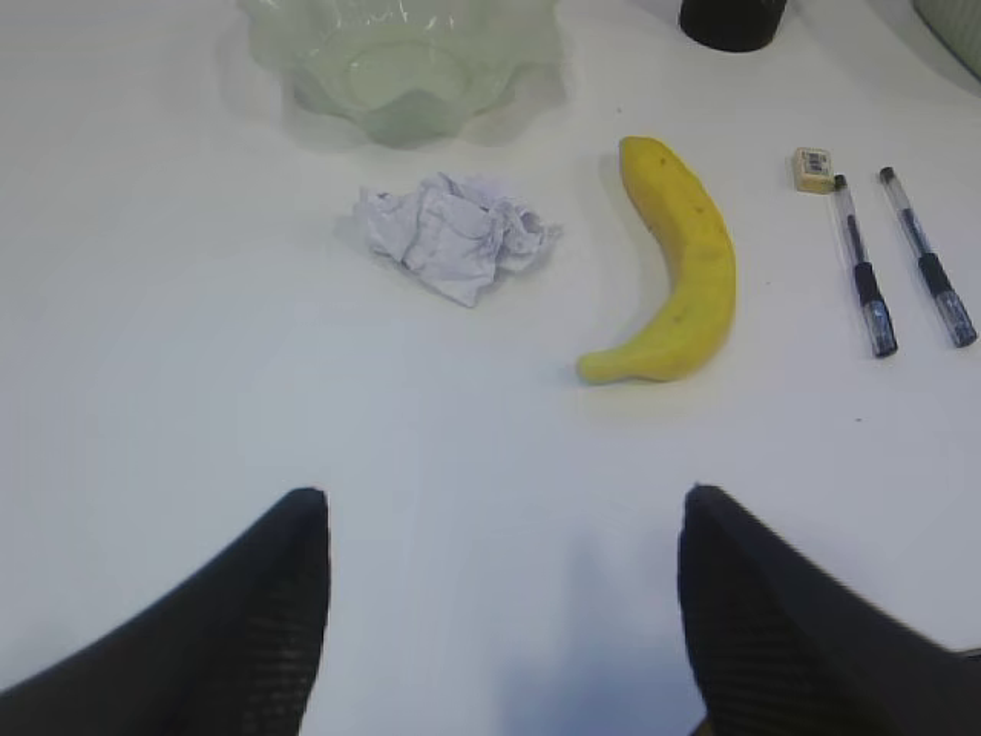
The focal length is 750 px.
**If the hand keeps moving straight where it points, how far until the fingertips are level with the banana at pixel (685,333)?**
That'd be 10.4 inches.

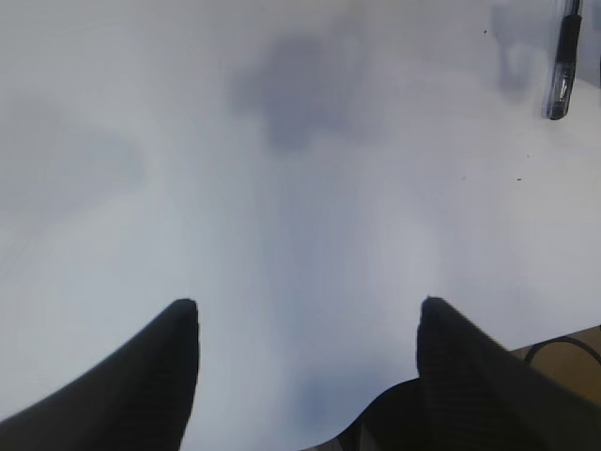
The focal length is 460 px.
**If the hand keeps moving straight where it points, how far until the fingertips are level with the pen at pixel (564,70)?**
That'd be 8.7 inches.

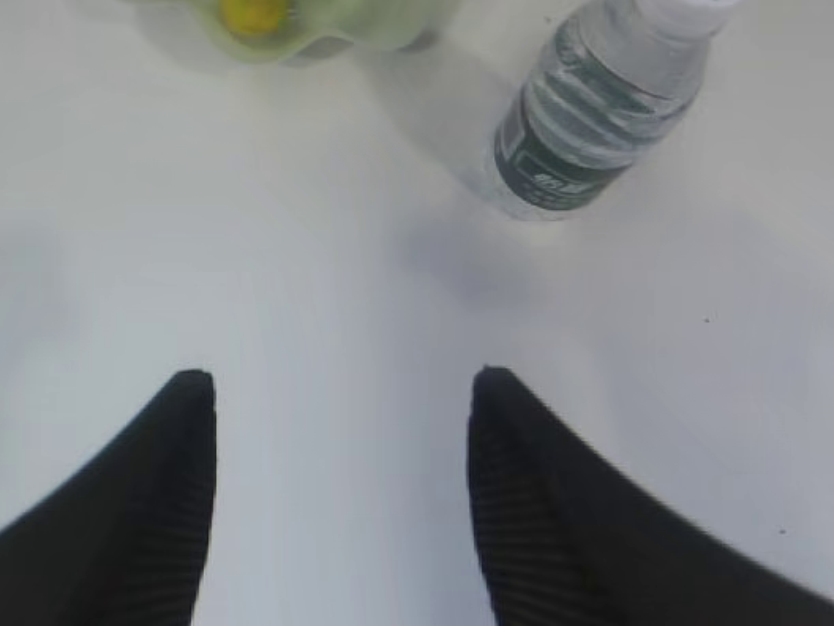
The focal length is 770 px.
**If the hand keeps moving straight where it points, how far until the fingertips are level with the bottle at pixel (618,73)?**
That'd be 7.0 inches.

